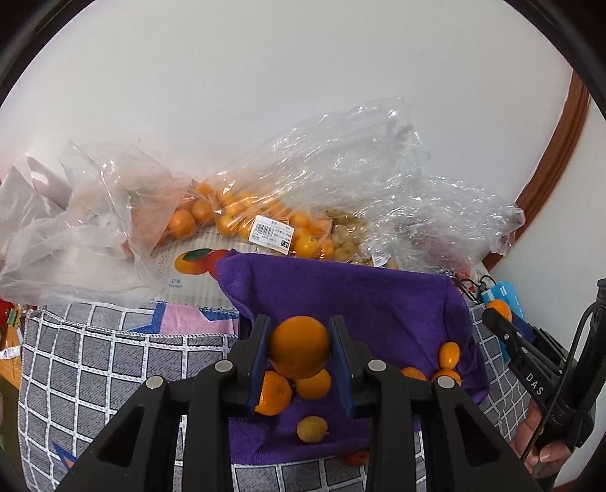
more distant of the spot at (x=129, y=225) / the spot at (x=309, y=120): The spot at (x=309, y=120).
the spot at (x=154, y=203) z distance from camera: 20 cm.
the spot at (x=336, y=188) depth estimate: 30 cm.
measured depth of the spot at (x=146, y=332): 19 cm.
the spot at (x=138, y=146) depth value: 26 cm.
the spot at (x=364, y=224) distance from viewpoint: 32 cm.
real distance the spot at (x=146, y=332) to the spot at (x=336, y=188): 29 cm.
straight-line distance the spot at (x=309, y=120) to the spot at (x=154, y=203): 19 cm.
